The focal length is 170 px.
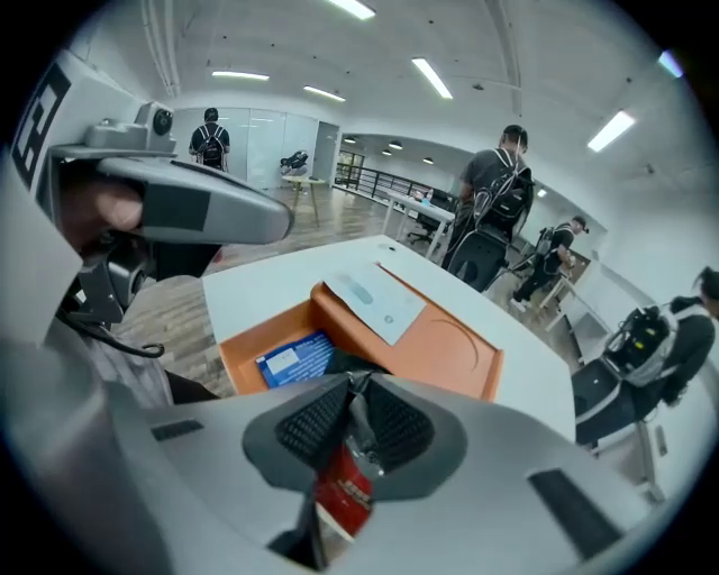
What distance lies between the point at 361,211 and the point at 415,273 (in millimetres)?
3711

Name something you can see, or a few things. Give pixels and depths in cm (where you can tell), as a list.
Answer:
- red packet (343, 489)
- blue packet (294, 361): 18.7 cm
- booklet (376, 295): 22.1 cm

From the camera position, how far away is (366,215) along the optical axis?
11.671ft

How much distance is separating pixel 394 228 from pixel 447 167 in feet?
8.477

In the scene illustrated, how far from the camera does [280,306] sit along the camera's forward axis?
271mm

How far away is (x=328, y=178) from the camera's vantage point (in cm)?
489.8

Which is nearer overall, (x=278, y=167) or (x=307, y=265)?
(x=307, y=265)

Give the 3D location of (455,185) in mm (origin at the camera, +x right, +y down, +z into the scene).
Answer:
(2486, -2812, 3742)

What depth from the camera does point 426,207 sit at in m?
1.859

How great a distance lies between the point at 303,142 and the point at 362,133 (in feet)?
5.998

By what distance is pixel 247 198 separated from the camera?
0.066m

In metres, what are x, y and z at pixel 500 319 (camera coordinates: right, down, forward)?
(0.374, 0.075, 0.381)

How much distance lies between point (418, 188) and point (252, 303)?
5057 millimetres

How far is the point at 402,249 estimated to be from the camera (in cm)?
56.9

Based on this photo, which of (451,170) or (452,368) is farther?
(451,170)

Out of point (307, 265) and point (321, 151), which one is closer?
point (307, 265)

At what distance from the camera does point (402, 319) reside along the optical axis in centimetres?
20.7

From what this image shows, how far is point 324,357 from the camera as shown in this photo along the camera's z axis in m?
0.200
